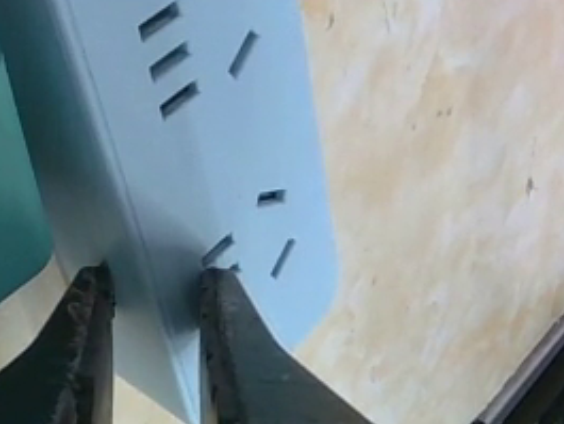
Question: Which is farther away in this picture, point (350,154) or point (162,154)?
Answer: point (350,154)

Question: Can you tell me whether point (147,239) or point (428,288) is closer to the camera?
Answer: point (147,239)

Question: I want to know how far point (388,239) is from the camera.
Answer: approximately 0.255 meters

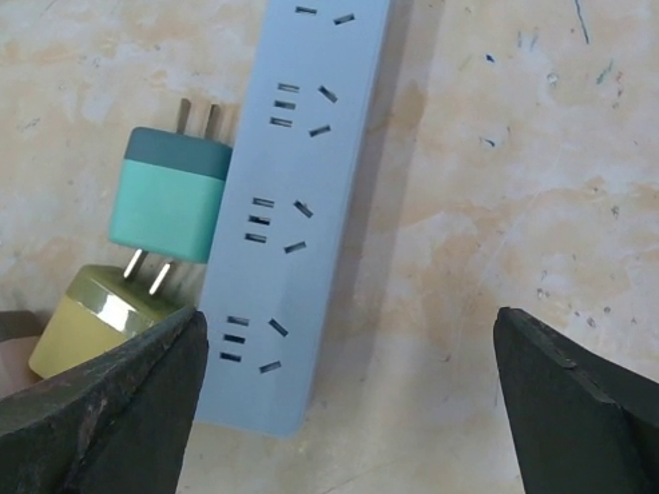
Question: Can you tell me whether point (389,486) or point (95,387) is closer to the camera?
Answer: point (95,387)

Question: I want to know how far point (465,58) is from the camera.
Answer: approximately 0.226 meters

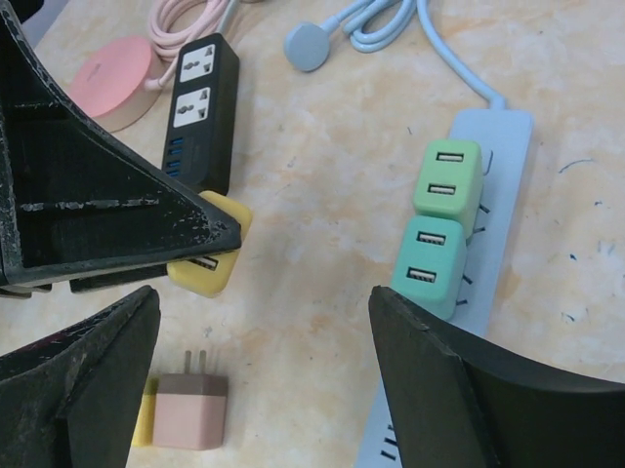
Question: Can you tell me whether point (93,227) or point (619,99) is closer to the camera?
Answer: point (93,227)

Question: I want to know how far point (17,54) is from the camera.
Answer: approximately 0.139 meters

